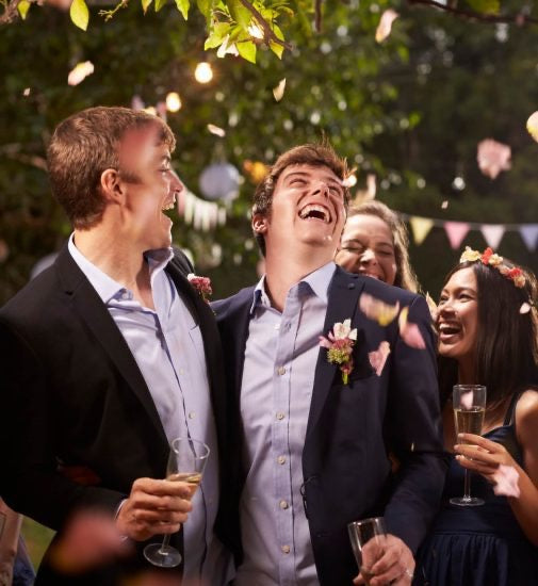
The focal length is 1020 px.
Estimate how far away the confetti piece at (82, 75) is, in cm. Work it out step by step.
Edge pixels: (67, 83), (93, 63)
True span ≈ 22.0 cm
Span in the image = √((93 − 67)² + (83 − 63)²) = 33 px
Depth = focal length × true span / span in the image = 1020 × 22.0 / 33 = 680.0 cm
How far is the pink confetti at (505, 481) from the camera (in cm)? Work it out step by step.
Edge pixels: (506, 465), (506, 497)
True span ≈ 9.8 cm
Span in the image = 497 − 465 = 32 px
Depth = focal length × true span / span in the image = 1020 × 9.8 / 32 = 312.4 cm
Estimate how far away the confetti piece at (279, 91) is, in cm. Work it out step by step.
Edge pixels: (283, 78), (278, 101)
True span ≈ 11.1 cm
Span in the image = √((283 − 278)² + (101 − 78)²) = 24 px
Depth = focal length × true span / span in the image = 1020 × 11.1 / 24 = 471.8 cm
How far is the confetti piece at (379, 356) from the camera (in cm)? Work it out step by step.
Edge pixels: (388, 342), (375, 374)
True span ≈ 10.4 cm
Span in the image = √((388 − 375)² + (374 − 342)²) = 35 px
Depth = focal length × true span / span in the image = 1020 × 10.4 / 35 = 303.1 cm
